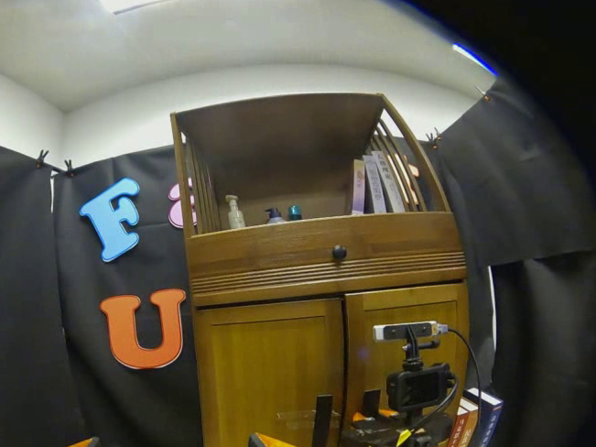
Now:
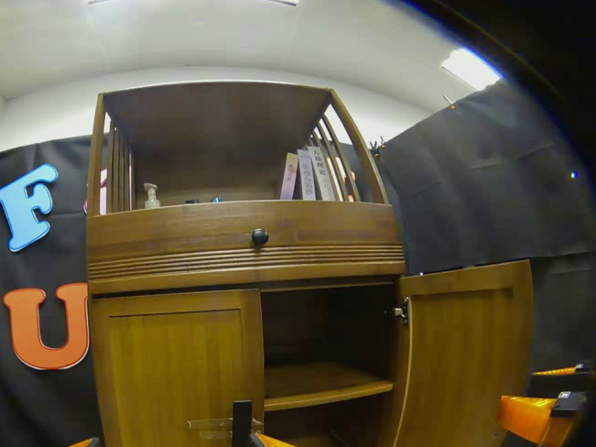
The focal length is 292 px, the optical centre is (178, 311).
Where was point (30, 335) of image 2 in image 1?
[127, 338]
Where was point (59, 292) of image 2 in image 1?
[153, 298]
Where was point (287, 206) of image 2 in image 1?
[360, 221]
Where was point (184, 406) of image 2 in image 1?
[275, 401]
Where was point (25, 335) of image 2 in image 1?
[122, 338]
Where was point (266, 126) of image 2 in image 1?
[329, 133]
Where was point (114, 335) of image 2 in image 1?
[216, 341]
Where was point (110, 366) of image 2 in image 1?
[212, 368]
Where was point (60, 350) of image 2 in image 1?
[156, 350]
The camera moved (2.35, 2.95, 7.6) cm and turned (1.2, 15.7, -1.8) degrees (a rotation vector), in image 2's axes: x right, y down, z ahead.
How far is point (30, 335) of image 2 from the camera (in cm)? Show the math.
Match in image 1: (127, 338)
Lens distortion: too large to triangulate
Depth ~ 83.0 cm
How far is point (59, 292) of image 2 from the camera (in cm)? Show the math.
Match in image 1: (153, 298)
Lens distortion: too large to triangulate
Depth ~ 84.1 cm
